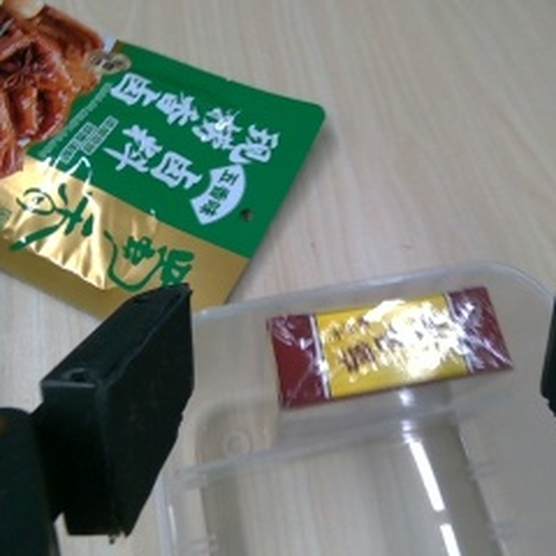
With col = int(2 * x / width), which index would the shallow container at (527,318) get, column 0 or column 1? column 1
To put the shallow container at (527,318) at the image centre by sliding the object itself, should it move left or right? left
